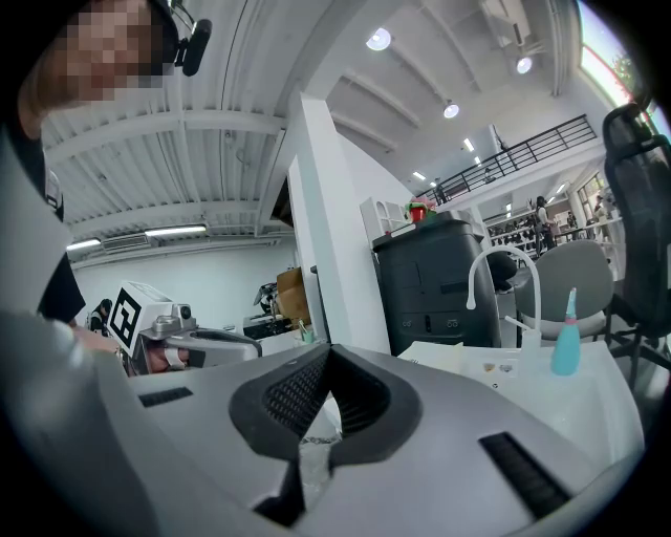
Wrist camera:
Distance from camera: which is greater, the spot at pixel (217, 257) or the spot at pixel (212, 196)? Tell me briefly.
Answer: I think the spot at pixel (217, 257).
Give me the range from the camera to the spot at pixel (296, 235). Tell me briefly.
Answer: 1.85 m.
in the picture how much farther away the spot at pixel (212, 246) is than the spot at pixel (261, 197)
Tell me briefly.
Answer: 0.96 m behind.
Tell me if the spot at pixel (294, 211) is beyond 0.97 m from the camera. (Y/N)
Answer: Y
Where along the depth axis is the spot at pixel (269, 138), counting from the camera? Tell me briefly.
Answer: About 1.58 m from the camera.
